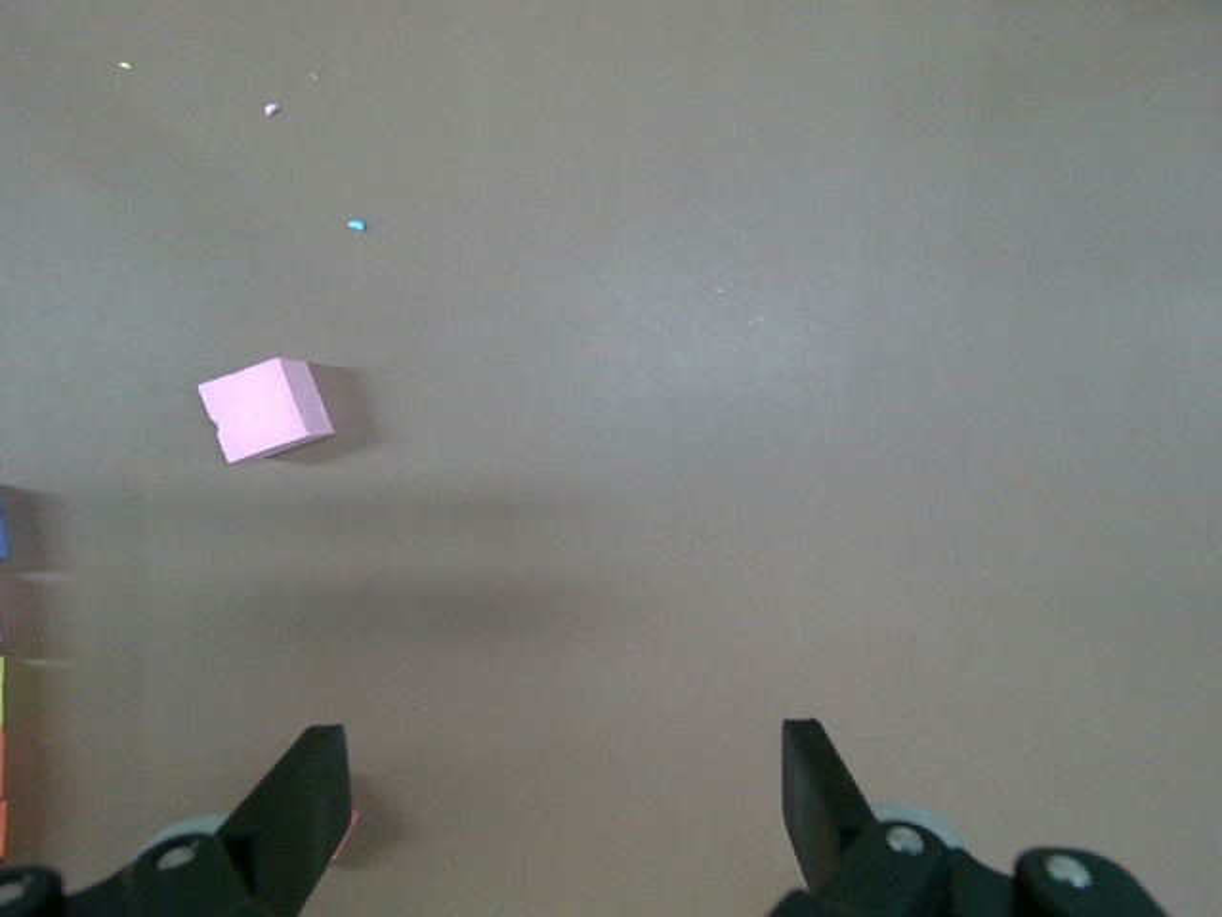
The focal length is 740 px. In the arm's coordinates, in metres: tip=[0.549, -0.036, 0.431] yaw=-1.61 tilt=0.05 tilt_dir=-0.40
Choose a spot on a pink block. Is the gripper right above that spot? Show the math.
Pink block: at (264, 409)
Where the gripper would land: (588, 496)
Error right in the picture ≈ -0.230 m
Error up in the picture ≈ 0.072 m
Picture right, in the arm's axes = (cos(yaw), sin(yaw)) = (cos(-1.61), sin(-1.61)) = (-0.039, -0.999)
Picture up, in the arm's axes = (-sin(yaw), cos(yaw)) = (0.999, -0.039)
Move = error right × picture right + error up × picture up = -0.230 × (-0.039, -0.999) + 0.072 × (0.999, -0.039) = (0.081, 0.227) m
Target = tip + move = (0.549, -0.036) + (0.081, 0.227) = (0.630, 0.191) m
Length of the move = √(0.081² + 0.227²) = 0.241 m
Lined up (within 0.02 m)? 0.241 ≥ 0.02, so no
